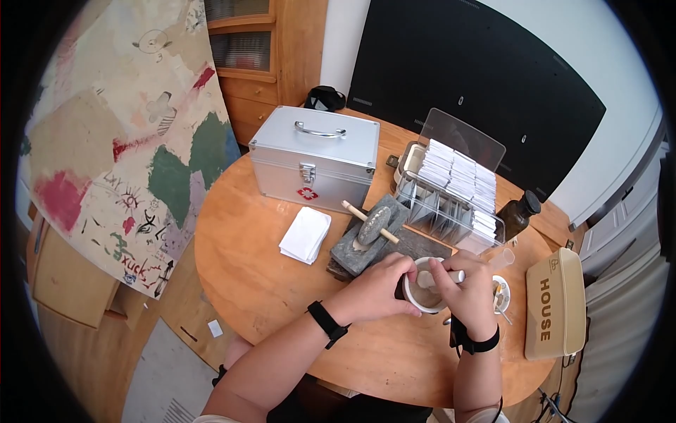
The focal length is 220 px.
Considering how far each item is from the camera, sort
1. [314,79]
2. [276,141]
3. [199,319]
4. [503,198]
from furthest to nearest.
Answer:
[314,79]
[503,198]
[199,319]
[276,141]

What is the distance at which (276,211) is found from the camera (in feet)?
1.530

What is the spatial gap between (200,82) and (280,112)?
30.77 inches

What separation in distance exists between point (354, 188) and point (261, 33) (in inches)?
38.59

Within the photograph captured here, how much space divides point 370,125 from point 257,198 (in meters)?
0.303

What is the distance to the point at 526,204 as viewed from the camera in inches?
14.65

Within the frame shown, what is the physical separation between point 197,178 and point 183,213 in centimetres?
21.2

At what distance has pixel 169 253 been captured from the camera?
884mm

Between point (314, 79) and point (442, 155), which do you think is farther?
point (314, 79)

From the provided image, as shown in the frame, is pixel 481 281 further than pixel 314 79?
No

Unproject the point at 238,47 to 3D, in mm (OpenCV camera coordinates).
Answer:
(-567, -840, 796)

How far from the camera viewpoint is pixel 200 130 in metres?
0.897

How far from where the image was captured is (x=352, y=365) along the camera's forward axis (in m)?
0.312

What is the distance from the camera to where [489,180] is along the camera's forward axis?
480 millimetres

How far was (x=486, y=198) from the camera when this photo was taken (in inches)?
17.80

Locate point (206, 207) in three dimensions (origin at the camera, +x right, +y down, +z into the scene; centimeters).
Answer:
(-34.3, -0.2, 45.2)

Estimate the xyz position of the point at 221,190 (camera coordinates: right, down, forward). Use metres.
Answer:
(-0.317, -0.045, 0.484)

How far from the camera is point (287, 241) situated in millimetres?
403

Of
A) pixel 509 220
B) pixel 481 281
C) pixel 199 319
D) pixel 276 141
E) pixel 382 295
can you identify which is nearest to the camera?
pixel 481 281

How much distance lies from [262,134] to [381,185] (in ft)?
1.073

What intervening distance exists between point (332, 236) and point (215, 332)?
912mm

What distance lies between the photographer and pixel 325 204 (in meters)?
0.463

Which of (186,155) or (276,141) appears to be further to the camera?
(186,155)
